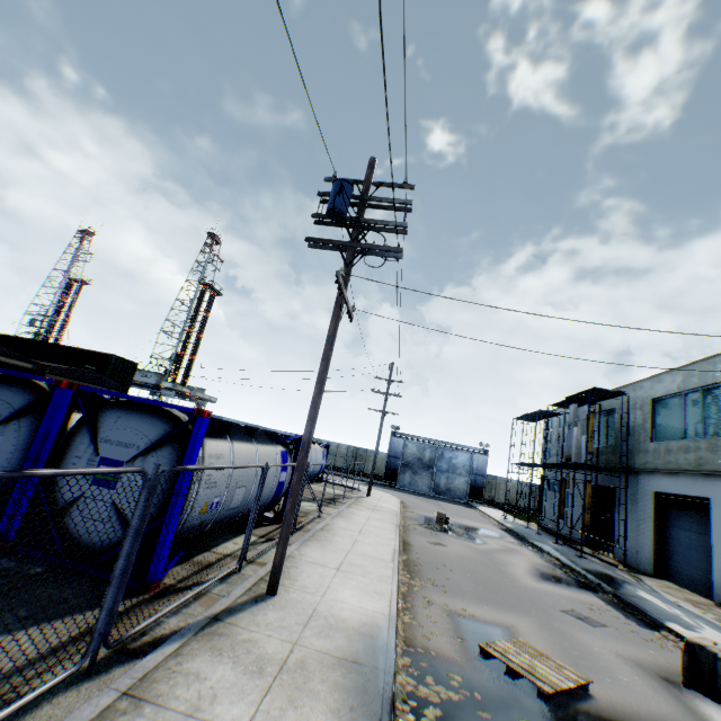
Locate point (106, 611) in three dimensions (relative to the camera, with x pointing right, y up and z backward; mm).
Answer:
(-2786, -2749, -3953)

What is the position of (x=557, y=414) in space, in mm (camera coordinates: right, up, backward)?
(15712, -4277, -28812)

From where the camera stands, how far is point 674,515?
17.1m

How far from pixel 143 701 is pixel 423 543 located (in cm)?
1282

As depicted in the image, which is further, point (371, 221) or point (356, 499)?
point (356, 499)

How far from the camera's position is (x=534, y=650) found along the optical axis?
22.2ft

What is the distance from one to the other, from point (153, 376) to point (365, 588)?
55.2 meters

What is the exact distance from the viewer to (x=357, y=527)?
46.7 ft

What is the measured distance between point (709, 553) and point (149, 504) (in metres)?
21.0

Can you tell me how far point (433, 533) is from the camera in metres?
17.6

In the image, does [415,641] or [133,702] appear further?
[415,641]

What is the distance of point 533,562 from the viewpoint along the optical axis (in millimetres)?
15688

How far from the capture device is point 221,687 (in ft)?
13.4

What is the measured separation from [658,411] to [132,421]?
77.2ft

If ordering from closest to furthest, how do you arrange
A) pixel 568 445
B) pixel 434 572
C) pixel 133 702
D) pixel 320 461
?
pixel 133 702 < pixel 434 572 < pixel 568 445 < pixel 320 461

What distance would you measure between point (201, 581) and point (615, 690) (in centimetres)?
759

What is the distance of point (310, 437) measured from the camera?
291 inches

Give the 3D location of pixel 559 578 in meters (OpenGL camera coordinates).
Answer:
(7.59, -8.32, -13.77)

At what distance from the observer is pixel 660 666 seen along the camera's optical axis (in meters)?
7.69

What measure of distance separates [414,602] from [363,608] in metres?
2.03

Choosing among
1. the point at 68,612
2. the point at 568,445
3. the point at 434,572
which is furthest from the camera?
the point at 568,445

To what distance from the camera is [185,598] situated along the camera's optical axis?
5535mm

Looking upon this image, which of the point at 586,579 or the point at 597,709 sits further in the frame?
the point at 586,579
